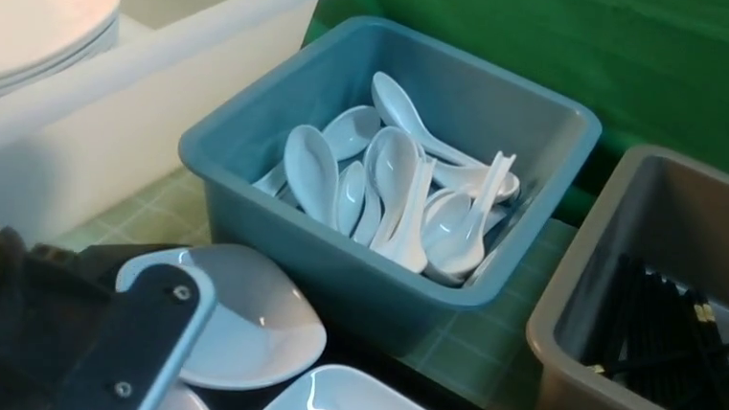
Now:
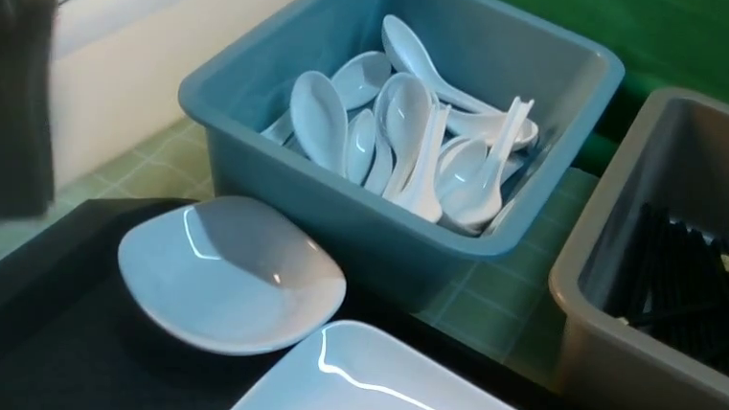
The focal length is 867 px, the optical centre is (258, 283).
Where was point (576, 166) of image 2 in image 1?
[556, 217]
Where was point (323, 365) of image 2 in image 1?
[312, 408]
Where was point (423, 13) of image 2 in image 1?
[411, 71]
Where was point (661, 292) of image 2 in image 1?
[636, 341]
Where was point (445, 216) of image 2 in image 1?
[430, 264]
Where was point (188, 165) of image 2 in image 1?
[185, 212]
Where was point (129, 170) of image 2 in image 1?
[130, 215]
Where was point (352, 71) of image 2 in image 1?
[343, 124]
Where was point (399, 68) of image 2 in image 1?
[388, 122]
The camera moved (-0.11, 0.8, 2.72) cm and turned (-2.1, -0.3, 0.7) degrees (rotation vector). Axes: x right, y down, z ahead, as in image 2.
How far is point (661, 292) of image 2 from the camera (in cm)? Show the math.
Same point in image 1: (636, 341)
Lens distortion: small
With the camera's turn undone = (636, 341) rotated by (2.1, 0.3, -0.7) degrees = (641, 305)
Parallax in x = 641 - 661 = -20 px
Pixels from centre = 641 - 258 = 383 px
Depth = (focal length * move right - pixels from centre * move ahead) / parallax = (867 * (-0.11) - 383 * 2.72) / (-20) = (-95.37 - 1041.76) / (-20) = -1137.13 / (-20) = 56.9 cm
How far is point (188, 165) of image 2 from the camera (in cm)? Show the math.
Same point in image 1: (185, 212)
Lens distortion: small
With the camera's turn undone = (185, 212) rotated by (2.1, 0.3, -0.7) degrees = (188, 181)
Parallax in y = 181 - 165 = 16 px
Pixels from centre = 181 - 283 = -102 px
Depth = (focal length * move down - pixels from centre * move ahead) / parallax = (867 * 0.8 - (-102) * 2.72) / 16 = (693.6 - (-277.44)) / 16 = 971.04 / 16 = 60.7 cm
